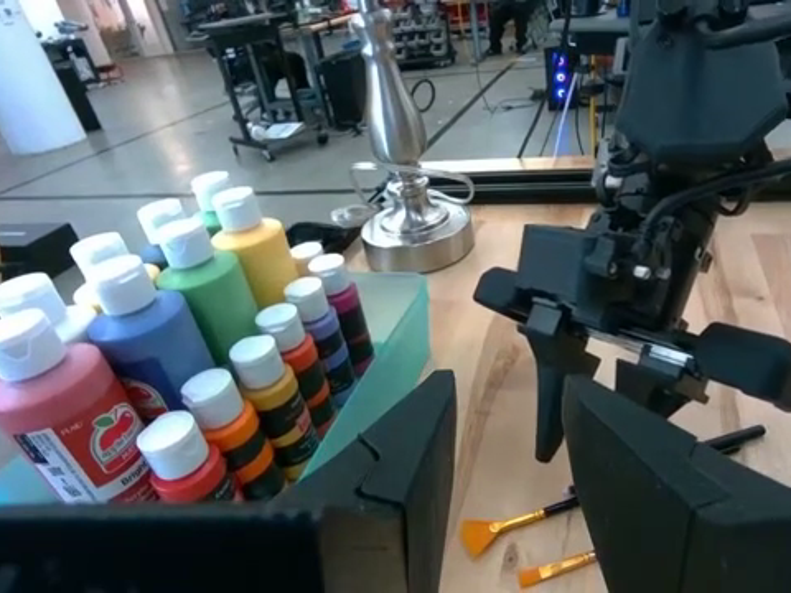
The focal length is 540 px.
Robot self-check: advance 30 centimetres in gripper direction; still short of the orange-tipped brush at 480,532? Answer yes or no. no
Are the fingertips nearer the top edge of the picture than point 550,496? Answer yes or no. yes
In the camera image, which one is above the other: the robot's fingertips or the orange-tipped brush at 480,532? the robot's fingertips
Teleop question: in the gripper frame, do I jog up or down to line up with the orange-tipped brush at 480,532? down
